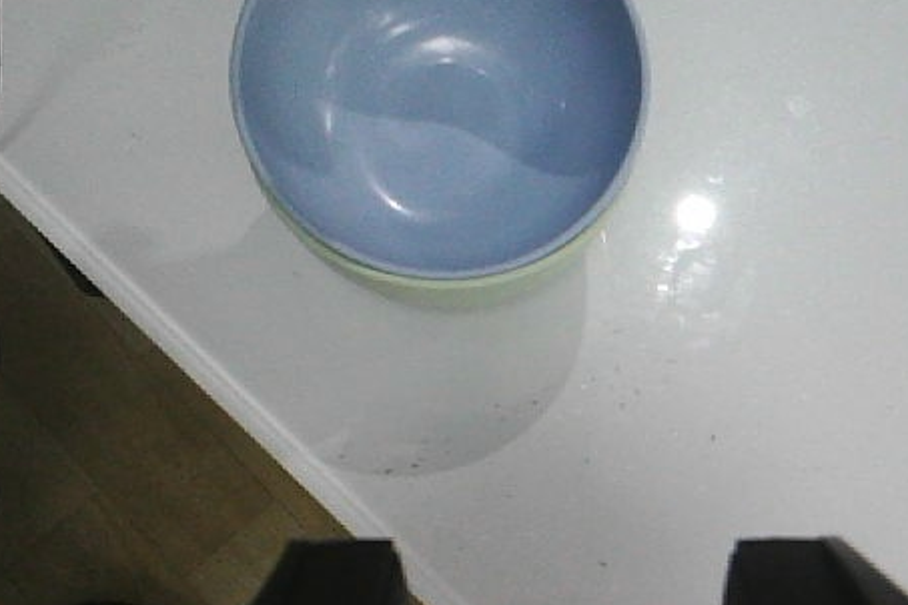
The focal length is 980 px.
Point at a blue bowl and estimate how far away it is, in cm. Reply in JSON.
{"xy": [439, 81], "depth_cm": 37.6}
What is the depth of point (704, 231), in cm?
38.9
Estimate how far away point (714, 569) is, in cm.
33.7
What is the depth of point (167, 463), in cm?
109.9
